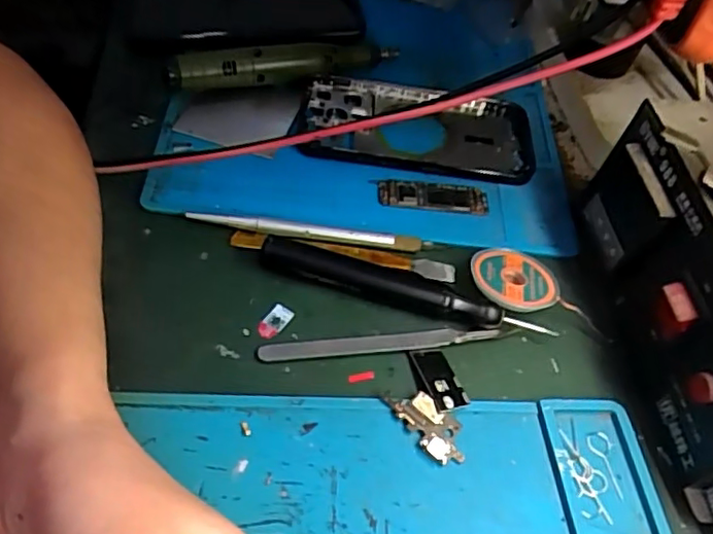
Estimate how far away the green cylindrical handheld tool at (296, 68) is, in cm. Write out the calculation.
Edges: (166, 74), (398, 53)
Physical span across the view ≈ 15.3 cm
Span in the image = √((398 − 166)² + (74 − 53)²) = 233 px
Focal length ≈ 610 px
Distance = focal length × physical span ÷ span in the image = 610 × 15.3 ÷ 233 = 40.1 cm
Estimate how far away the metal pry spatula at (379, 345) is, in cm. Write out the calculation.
Edges: (256, 355), (500, 333)
Physical span across the view ≈ 11.9 cm
Span in the image = √((500 − 256)² + (355 − 333)²) = 245 px
Distance = focal length × physical span ÷ span in the image = 610 × 11.9 ÷ 245 = 29.6 cm
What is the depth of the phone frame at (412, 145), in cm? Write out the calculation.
Edges: (297, 111), (532, 146)
Physical span across the view ≈ 14.8 cm
Span in the image = √((532 − 297)² + (146 − 111)²) = 238 px
Distance = focal length × physical span ÷ span in the image = 610 × 14.8 ÷ 238 = 37.9 cm
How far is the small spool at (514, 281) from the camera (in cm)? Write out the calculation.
Edges: (469, 266), (559, 296)
Physical span across the view ≈ 4.9 cm
Span in the image = √((559 − 469)² + (296 − 266)²) = 95 px
Distance = focal length × physical span ÷ span in the image = 610 × 4.9 ÷ 95 = 31.5 cm
